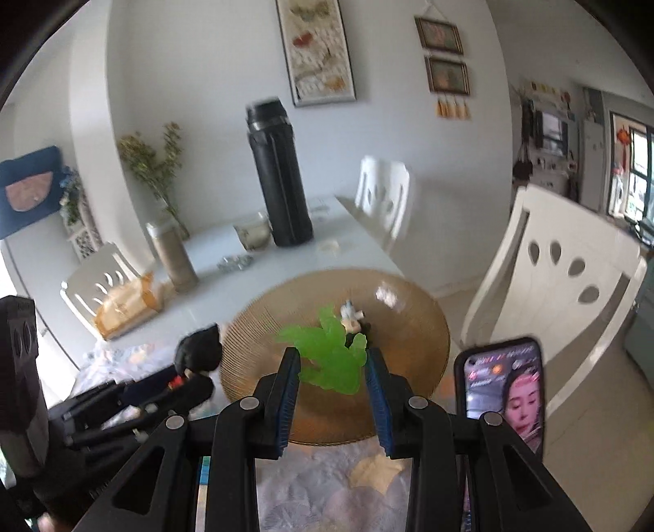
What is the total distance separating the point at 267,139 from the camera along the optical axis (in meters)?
0.481

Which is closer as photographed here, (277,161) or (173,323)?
(173,323)

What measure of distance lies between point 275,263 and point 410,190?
0.400 metres

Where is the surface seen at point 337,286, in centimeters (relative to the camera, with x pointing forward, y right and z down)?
(38.8, 1.2, -0.7)

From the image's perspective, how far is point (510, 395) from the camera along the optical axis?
133 millimetres

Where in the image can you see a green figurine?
(331, 352)

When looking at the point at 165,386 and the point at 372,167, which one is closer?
the point at 165,386

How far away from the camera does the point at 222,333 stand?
41.1 centimetres

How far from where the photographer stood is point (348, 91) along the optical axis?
0.773 m

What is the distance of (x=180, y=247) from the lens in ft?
1.697

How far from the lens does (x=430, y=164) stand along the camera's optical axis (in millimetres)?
1026

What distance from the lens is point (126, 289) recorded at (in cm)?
46.6

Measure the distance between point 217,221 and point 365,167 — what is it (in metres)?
0.650

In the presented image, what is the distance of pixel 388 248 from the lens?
0.713 m

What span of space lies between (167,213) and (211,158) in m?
0.289

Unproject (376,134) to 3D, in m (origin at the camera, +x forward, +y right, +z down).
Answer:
(0.919, 0.202, -0.672)

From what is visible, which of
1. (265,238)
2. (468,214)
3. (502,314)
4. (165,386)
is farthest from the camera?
(468,214)

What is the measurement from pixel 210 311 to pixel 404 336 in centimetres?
37.7
